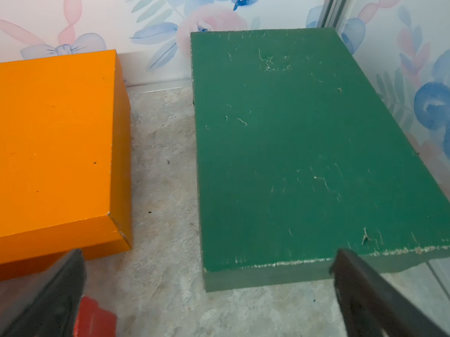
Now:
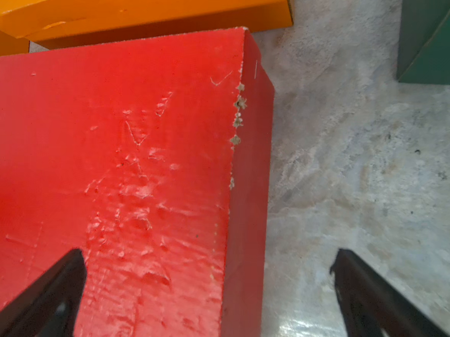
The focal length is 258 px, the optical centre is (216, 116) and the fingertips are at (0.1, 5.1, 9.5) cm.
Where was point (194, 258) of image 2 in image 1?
out of view
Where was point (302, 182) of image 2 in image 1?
out of view
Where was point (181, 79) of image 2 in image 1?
out of view
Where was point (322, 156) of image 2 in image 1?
out of view
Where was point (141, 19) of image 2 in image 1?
out of view
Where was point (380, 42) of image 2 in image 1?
[193, 259]
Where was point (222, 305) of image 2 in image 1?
out of view
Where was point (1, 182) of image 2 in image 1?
out of view
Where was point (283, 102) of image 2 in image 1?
[125, 328]
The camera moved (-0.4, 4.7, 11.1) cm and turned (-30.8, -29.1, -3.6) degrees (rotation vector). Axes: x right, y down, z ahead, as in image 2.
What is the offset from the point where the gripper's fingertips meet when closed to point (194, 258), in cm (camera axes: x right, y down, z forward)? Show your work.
Same point in image 1: out of view, so can't triangulate
Estimated depth ≈ 14.7 cm
Right of the camera ≈ -1.2 cm
Down from the camera ≈ 7.5 cm
Offset = (right, down, depth) - fingertips = (-1.2, 7.5, 14.7) - (0.1, 5.1, 9.5) = (-1.3, 2.4, 5.2) cm
If I closed now, would that point be between the fingertips? no
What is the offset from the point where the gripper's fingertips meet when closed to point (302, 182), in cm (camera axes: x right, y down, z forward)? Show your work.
Same point in image 1: out of view, so can't triangulate
Estimated depth ≈ 23.9 cm
Right of the camera ≈ 8.0 cm
Down from the camera ≈ 5.7 cm
Offset = (right, down, depth) - fingertips = (8.0, 5.7, 23.9) - (0.1, 5.1, 9.5) = (7.9, 0.6, 14.4) cm
If I closed now, would that point be between the fingertips? no
